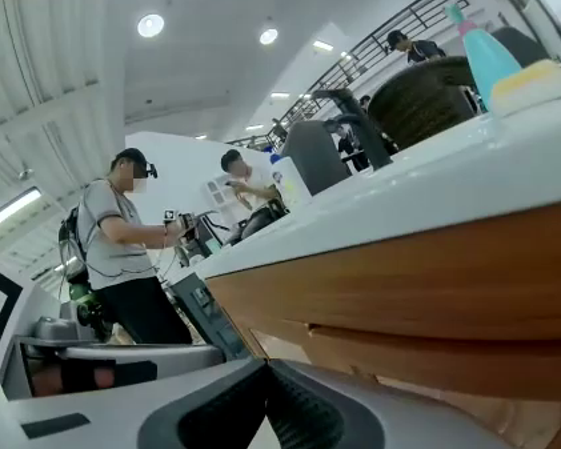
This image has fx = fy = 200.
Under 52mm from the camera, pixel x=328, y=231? No.
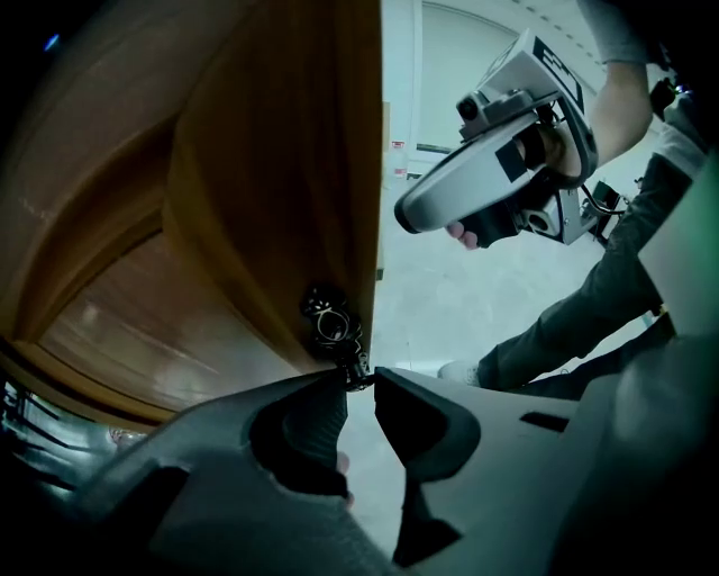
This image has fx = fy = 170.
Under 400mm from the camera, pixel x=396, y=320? No.
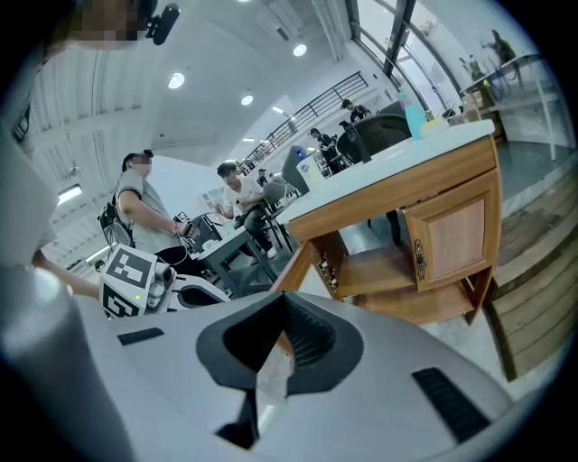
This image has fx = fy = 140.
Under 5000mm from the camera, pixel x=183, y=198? Yes.
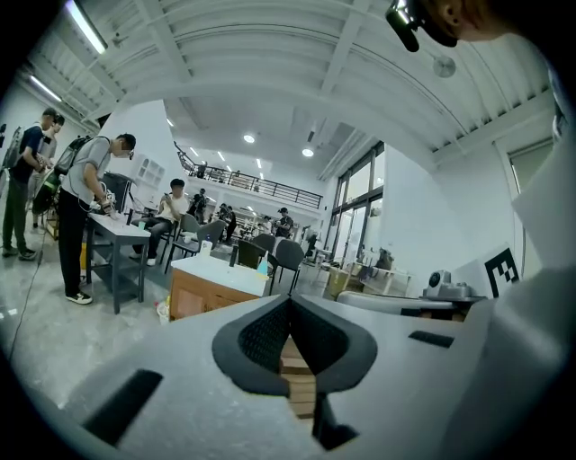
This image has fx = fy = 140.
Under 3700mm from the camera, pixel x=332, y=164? No.
